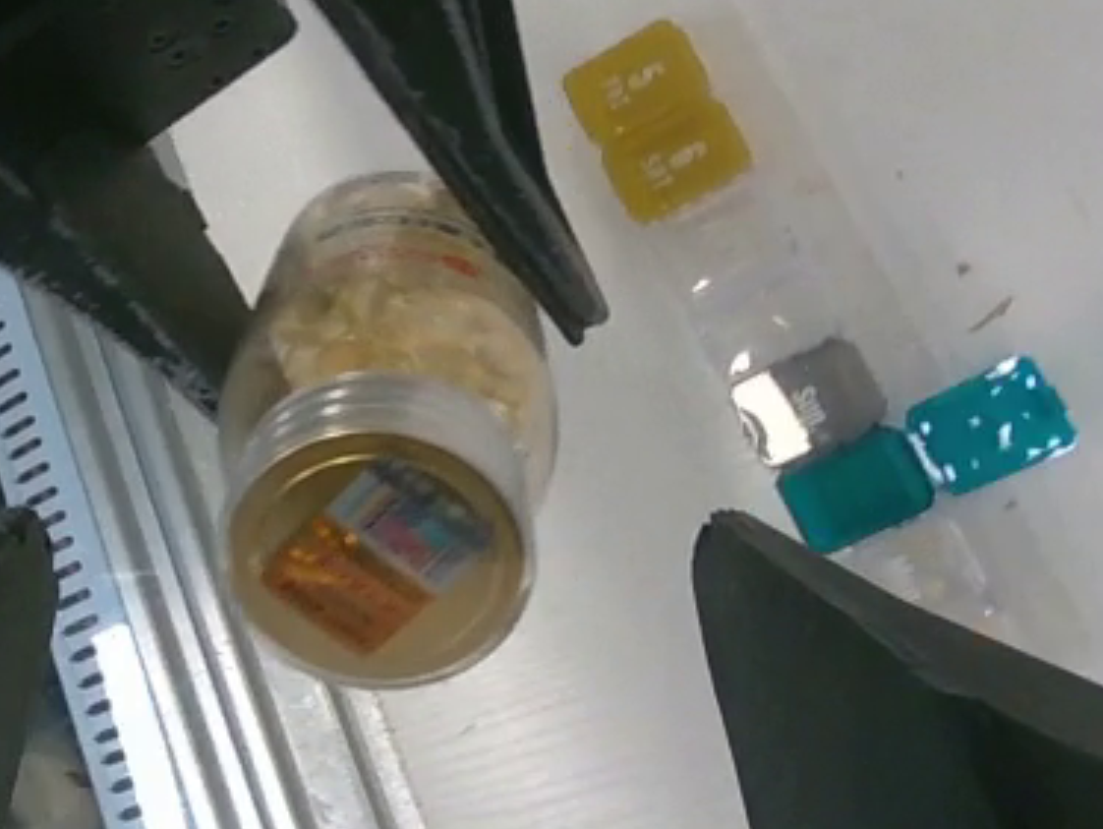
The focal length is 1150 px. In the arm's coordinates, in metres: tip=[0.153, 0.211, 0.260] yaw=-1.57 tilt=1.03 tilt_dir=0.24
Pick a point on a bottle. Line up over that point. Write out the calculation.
Bottle: pixel (387, 408)
Going straight down, the gripper lands at: (376, 530)
Gap right in the image ≈ 0.007 m
Gap up in the image ≈ 0.014 m
Image right, in the arm's axes = (cos(yaw), sin(yaw)) = (cos(-1.57), sin(-1.57)) = (0.001, -1.000)
Image up, in the arm's axes = (-sin(yaw), cos(yaw)) = (1.000, 0.001)
Move = gap right × image right + gap up × image up = 0.007 × (0.001, -1.000) + 0.014 × (1.000, 0.001) = (0.014, -0.007) m
Goal = tip + move = (0.153, 0.211) + (0.014, -0.007) = (0.167, 0.204) m
Length of the move = √(0.014² + (-0.007)²) = 0.016 m
Lined up before moving (within 0.02 m)? 0.016 < 0.02, so yes
